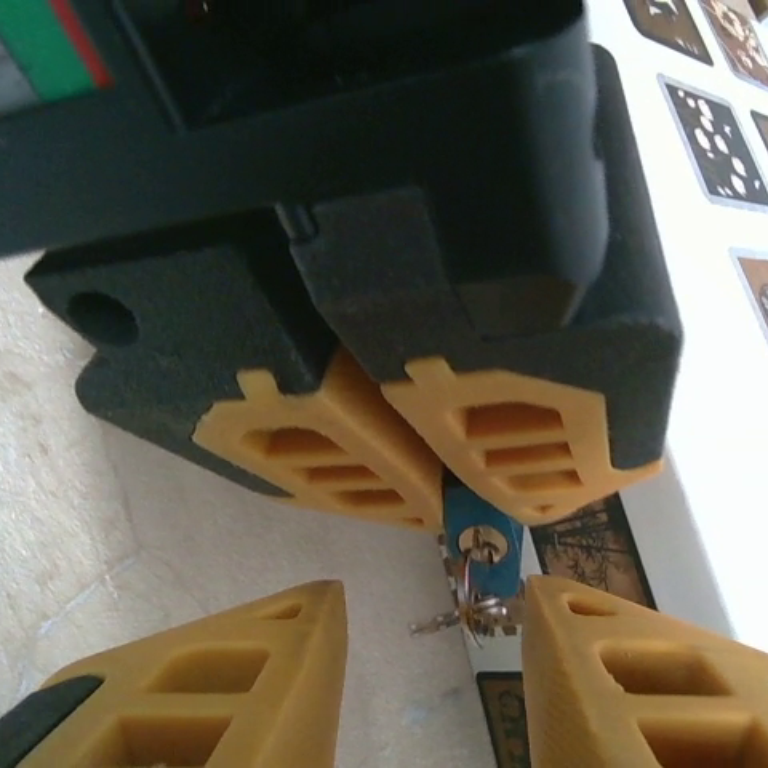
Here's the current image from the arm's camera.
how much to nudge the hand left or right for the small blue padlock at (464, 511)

Right: 4mm

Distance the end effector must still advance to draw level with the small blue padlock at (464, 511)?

9mm

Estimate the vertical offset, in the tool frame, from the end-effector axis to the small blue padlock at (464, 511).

Up: 11mm

